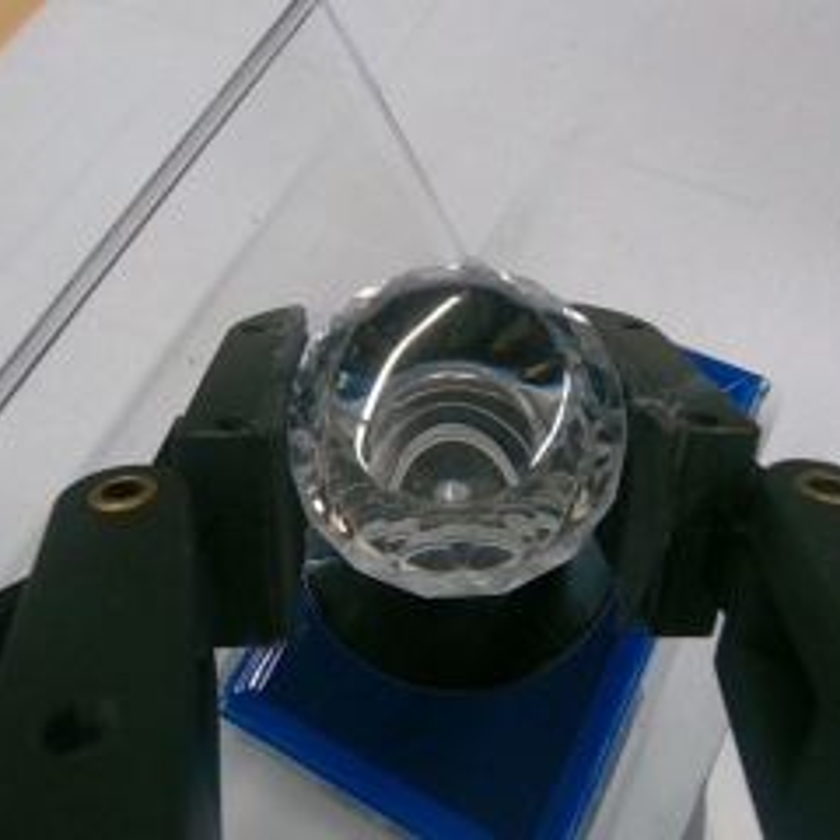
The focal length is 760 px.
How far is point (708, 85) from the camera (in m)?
0.250
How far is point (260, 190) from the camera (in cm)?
25.3
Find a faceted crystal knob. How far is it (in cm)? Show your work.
Location: (460, 421)
Opposite edges: (458, 267), (458, 593)
Size in the image = 593 - 267 = 326 px
True size ≈ 4.2 cm
Distance = focal length · true size / size in the image = 760 · 4.2 / 326 = 9.8 cm
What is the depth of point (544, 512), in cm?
9.1
